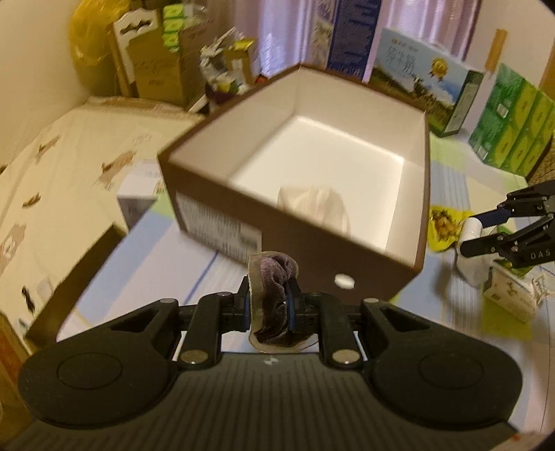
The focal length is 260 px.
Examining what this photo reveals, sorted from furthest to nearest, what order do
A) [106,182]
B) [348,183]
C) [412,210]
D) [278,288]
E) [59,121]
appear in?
[59,121]
[106,182]
[348,183]
[412,210]
[278,288]

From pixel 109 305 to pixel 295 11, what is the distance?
5.313 ft

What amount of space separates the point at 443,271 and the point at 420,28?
1395mm

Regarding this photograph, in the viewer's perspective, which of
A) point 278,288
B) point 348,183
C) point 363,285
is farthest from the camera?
point 348,183

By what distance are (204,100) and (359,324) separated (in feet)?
4.182

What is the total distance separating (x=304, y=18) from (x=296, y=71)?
1191 mm

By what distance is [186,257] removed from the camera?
0.282 metres

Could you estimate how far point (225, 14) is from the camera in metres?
1.237

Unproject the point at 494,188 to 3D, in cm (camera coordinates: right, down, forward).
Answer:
(51.4, -7.3, 43.2)

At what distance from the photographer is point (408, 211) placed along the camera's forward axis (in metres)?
0.269

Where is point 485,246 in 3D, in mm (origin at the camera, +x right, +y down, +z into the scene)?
(214, 27, 195)

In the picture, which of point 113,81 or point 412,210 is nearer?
point 412,210

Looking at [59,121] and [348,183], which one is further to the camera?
[59,121]

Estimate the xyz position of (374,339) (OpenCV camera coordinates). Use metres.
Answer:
(0.033, 0.039, 0.074)

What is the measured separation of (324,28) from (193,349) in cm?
63.6

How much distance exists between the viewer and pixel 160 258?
279mm

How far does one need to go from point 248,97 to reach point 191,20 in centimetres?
113.8

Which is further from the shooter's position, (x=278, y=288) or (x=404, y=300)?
(x=404, y=300)

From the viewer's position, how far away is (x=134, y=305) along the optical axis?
0.240 metres

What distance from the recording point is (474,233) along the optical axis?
22.6 centimetres

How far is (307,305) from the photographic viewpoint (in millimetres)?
100

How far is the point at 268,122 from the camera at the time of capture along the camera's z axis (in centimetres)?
40.8

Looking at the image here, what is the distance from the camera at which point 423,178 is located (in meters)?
0.252
